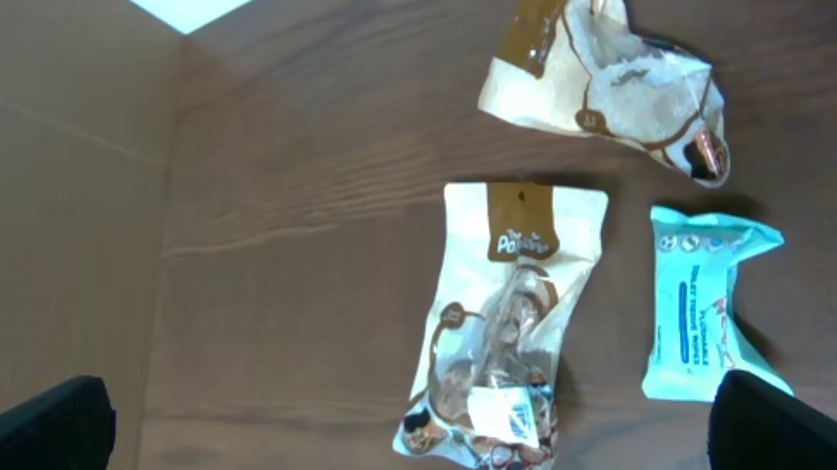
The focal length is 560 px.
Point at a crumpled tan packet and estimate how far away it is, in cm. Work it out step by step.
Position in the image: (605, 66)
Opposite edges: (513, 15), (716, 83)
Size in the image = sqrt((716 - 513)^2 + (83 - 15)^2) = 214 px
Physical size: about 16.1 cm
Distance from the camera = focal length * physical size / size in the image = 560 * 16.1 / 214 = 42.1 cm
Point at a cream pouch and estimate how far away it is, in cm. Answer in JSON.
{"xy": [500, 331], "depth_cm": 42.0}
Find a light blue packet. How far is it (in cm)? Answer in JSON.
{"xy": [703, 307], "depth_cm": 33.3}
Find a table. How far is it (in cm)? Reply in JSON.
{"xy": [252, 160], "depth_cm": 66.9}
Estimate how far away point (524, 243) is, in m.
0.438
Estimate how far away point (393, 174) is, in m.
0.549
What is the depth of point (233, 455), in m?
0.570
